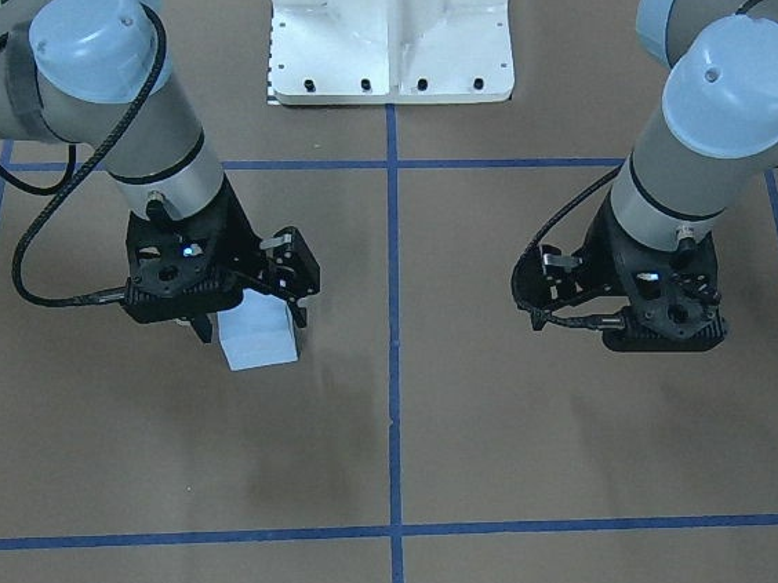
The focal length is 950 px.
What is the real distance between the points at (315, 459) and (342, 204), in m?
0.28
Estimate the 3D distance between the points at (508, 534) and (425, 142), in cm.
43.9
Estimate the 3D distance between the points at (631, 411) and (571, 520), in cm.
12.3
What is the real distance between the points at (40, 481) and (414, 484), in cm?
32.9
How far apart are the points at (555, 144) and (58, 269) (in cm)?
52.3
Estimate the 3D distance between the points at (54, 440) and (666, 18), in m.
0.62
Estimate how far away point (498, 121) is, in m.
1.03
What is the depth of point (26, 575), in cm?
80.7
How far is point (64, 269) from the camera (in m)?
0.93
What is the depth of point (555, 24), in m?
1.09
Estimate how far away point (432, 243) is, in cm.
96.1
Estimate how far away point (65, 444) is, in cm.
85.2
